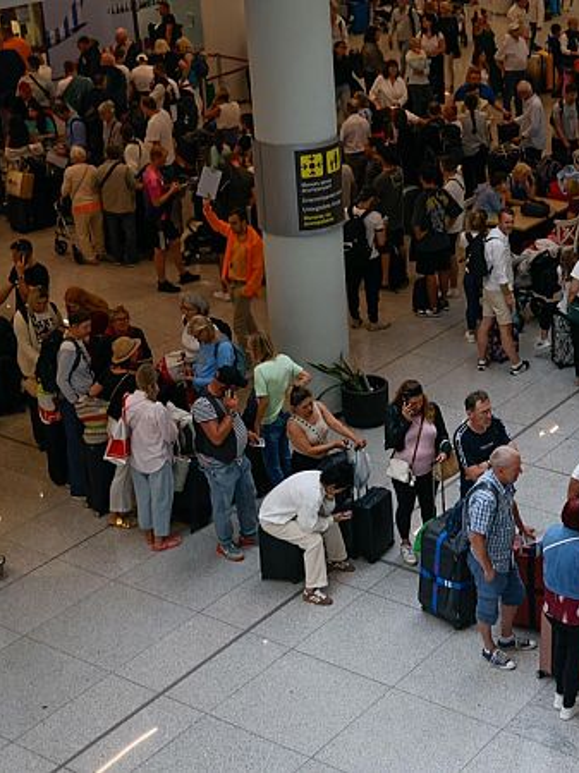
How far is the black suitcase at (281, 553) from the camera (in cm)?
930.5
